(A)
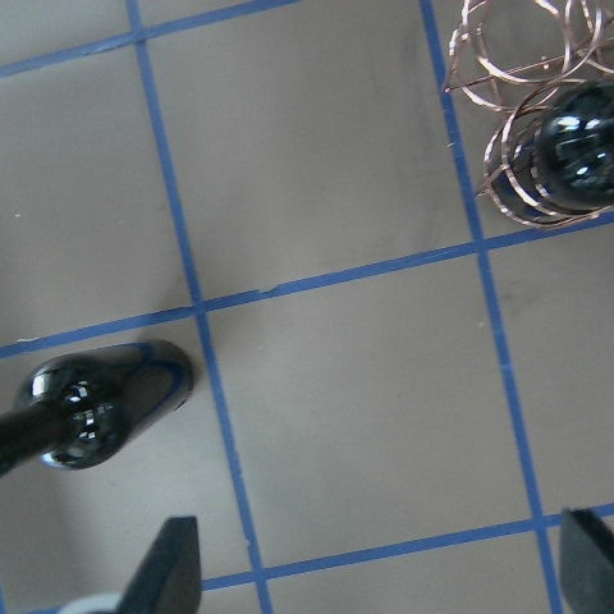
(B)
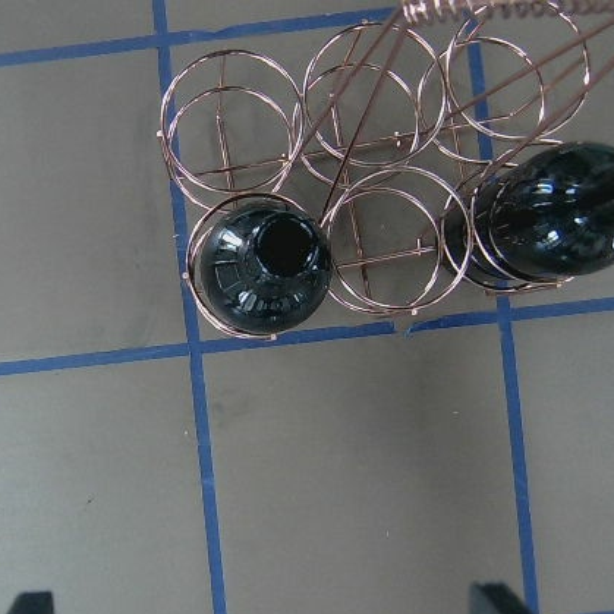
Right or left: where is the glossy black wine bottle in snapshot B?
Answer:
right
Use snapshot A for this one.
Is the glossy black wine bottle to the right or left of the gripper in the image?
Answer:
left
